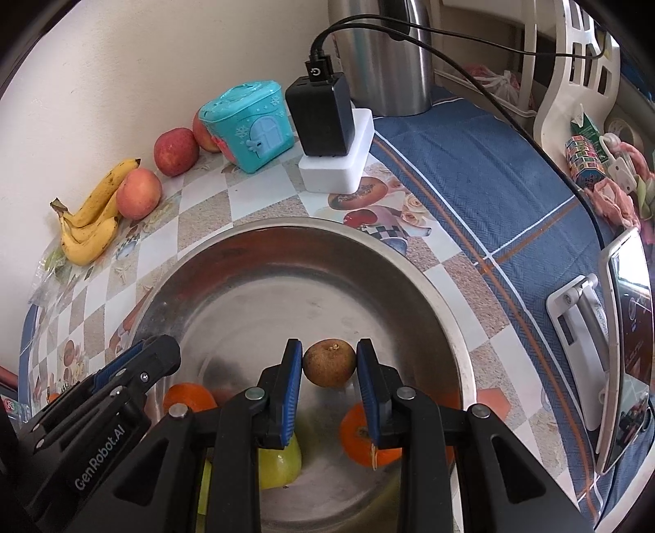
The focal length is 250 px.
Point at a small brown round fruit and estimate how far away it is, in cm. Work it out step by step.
Position in the image: (328, 363)
Edge pixels: (329, 338), (329, 388)
Size in pixels = 388 − 338 = 50 px
Real size ≈ 2.4 cm
Depth = focal length × real size / size in pixels = 250 × 2.4 / 50 = 12.0 cm
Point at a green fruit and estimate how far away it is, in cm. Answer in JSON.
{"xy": [281, 463], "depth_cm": 9.6}
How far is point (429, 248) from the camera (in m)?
0.167
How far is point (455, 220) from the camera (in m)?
0.174
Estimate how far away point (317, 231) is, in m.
0.155
